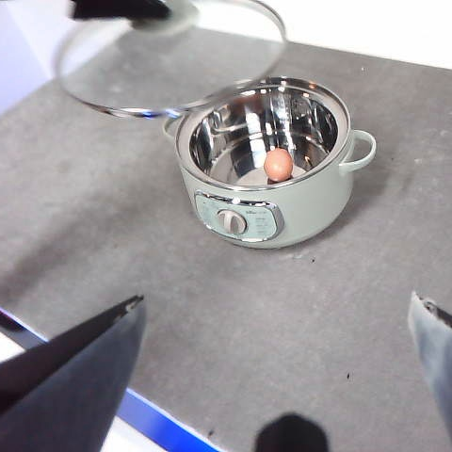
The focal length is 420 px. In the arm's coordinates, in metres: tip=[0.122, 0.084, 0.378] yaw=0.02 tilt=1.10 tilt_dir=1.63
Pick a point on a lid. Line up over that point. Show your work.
Lid: pixel (145, 68)
Spot straight below the gripper: below the image
Error right in the image ≈ -0.159 m
Error up in the image ≈ 0.361 m
Image right, in the arm's axes = (cos(yaw), sin(yaw)) = (cos(0.02), sin(0.02)) = (1.000, 0.020)
Image up, in the arm's axes = (-sin(yaw), cos(yaw)) = (-0.020, 1.000)
Move = error right · image right + error up · image up = -0.159 · (1.000, 0.020) + 0.361 · (-0.020, 1.000) = (-0.166, 0.358) m
New position = tip + move = (0.122, 0.084) + (-0.166, 0.358) = (-0.044, 0.442) m
Distance to move = √((-0.166)² + 0.358²) = 0.395 m
Lined up already (within 0.02 m)? 0.395 ≥ 0.02, so no
